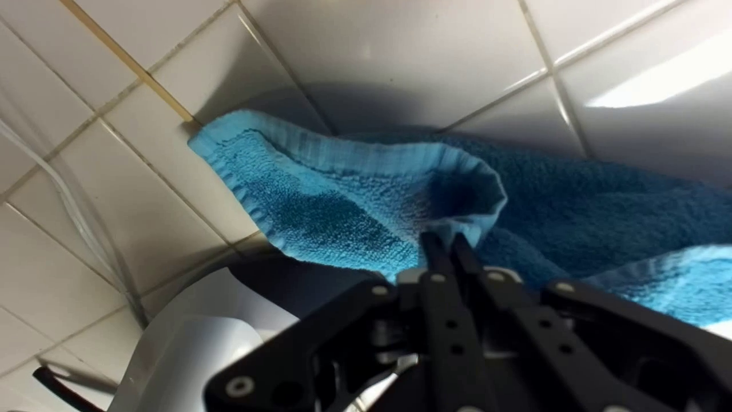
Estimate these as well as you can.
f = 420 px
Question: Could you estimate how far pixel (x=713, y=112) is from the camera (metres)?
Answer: Roughly 0.210 metres.

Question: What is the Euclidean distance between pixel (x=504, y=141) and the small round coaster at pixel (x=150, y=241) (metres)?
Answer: I can't find the small round coaster in this picture.

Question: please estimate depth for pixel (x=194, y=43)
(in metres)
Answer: Somewhere near 0.216 metres.

